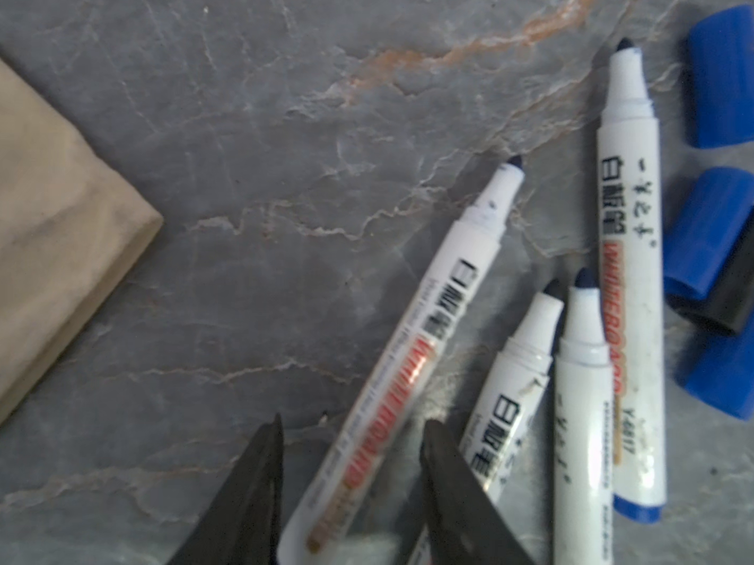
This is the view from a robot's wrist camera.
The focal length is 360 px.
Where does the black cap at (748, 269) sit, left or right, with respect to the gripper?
right

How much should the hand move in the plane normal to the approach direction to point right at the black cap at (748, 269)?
right: 0.113 meters and up: 0.037 meters

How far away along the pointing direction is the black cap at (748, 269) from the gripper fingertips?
0.022 meters

